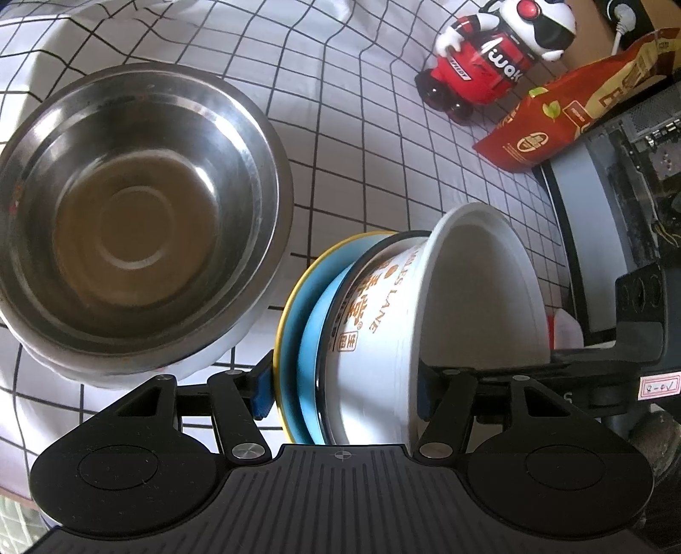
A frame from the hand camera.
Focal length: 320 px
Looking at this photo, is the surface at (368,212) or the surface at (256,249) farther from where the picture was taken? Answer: surface at (368,212)
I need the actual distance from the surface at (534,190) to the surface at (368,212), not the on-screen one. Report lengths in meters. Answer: 0.378
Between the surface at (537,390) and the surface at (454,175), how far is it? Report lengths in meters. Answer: 0.313
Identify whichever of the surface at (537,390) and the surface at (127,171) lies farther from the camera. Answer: surface at (127,171)
